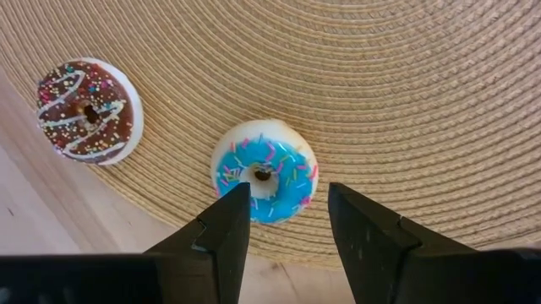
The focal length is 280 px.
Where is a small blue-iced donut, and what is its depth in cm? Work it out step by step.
Pixel: (264, 156)
Endpoints: (221, 137), (309, 201)
Size in the image = sqrt((309 - 221)^2 + (201 - 137)^2) = 109 px
Actual size: about 4.8 cm
Distance from the camera = focal length * actual size / size in the image = 280 * 4.8 / 109 = 12.3 cm
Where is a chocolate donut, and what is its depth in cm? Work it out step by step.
Pixel: (89, 101)
Endpoints: (37, 111), (142, 111)
Size in the image = 142 - 37 = 105 px
Actual size: about 4.5 cm
Distance from the camera = focal length * actual size / size in the image = 280 * 4.5 / 105 = 12.0 cm
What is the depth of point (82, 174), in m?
0.153
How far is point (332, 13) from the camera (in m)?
0.111
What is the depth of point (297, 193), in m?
0.120
